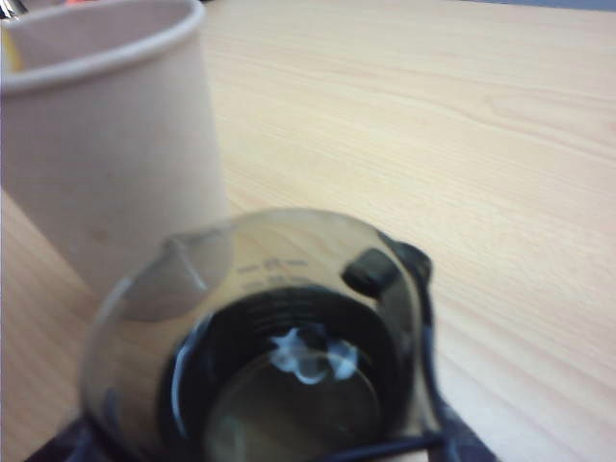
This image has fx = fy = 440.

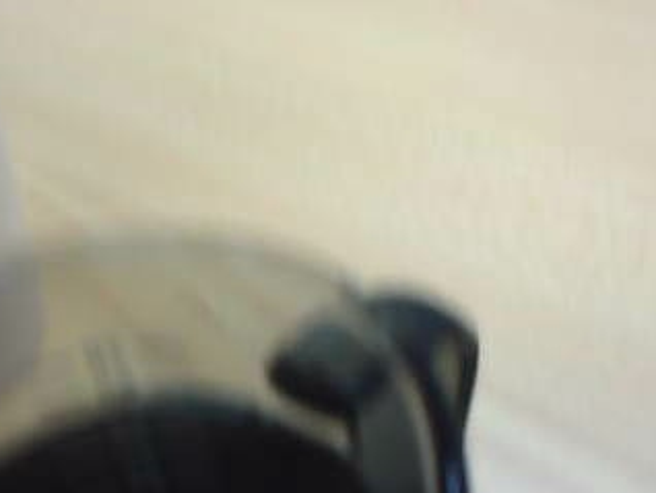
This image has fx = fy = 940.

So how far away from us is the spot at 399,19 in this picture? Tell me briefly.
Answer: The spot at 399,19 sits about 246 mm away.
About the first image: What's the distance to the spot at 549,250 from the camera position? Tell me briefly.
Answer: Approximately 165 mm.
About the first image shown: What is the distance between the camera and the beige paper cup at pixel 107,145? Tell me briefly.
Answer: Roughly 108 mm.
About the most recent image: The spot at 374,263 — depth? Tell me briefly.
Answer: Looks like 175 mm.
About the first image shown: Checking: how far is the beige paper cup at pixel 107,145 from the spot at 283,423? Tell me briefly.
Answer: 85 mm
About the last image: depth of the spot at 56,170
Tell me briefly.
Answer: 208 mm from the camera.
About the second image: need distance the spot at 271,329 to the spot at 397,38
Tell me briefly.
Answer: About 102 mm, straight-line.
